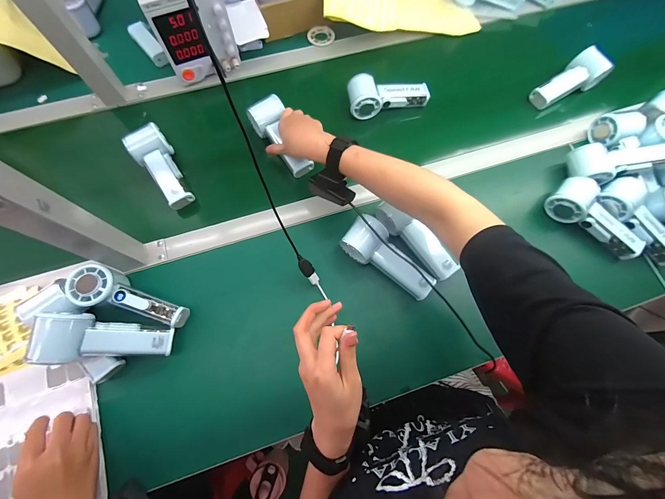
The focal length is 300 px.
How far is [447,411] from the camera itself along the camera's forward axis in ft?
1.644

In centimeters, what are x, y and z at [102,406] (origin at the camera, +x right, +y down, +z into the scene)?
(-31.9, 21.7, 40.6)

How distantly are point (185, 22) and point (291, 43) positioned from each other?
9.58 inches

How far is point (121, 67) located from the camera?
0.665m

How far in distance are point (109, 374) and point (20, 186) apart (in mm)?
264

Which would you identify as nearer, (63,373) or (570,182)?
(63,373)

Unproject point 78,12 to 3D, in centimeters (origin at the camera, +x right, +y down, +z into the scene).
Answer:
(-50.8, -47.5, 58.3)

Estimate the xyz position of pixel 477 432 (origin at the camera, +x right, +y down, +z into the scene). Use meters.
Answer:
(0.143, 0.181, 0.294)

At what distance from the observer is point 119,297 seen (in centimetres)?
40.6

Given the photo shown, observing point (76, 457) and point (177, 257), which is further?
point (177, 257)

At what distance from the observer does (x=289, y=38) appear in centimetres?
65.7

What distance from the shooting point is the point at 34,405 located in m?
0.402

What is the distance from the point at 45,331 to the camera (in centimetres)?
35.0

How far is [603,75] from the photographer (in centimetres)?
58.0

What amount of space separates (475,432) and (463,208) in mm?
232

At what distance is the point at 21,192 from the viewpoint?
0.274 meters

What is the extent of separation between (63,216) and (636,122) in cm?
88.9

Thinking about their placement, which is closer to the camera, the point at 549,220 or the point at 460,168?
the point at 549,220

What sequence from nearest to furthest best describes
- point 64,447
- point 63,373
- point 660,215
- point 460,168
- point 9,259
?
point 64,447 < point 63,373 < point 660,215 < point 9,259 < point 460,168

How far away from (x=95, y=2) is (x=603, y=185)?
3.579ft

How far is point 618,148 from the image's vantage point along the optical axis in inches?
21.22

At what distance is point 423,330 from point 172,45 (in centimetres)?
64.1

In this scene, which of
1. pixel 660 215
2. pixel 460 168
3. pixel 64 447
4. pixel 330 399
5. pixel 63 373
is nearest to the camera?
pixel 330 399
